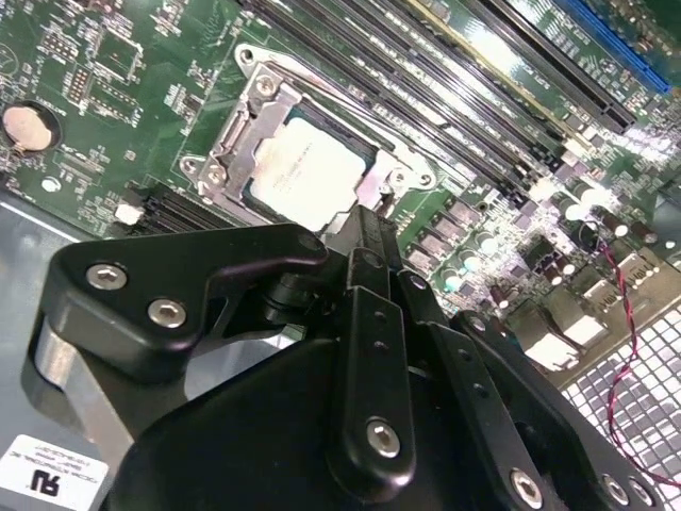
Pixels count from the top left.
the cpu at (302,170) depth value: 19cm
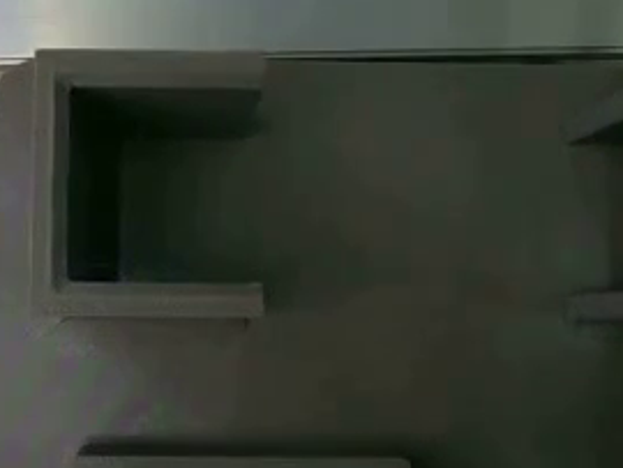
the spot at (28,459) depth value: 16cm
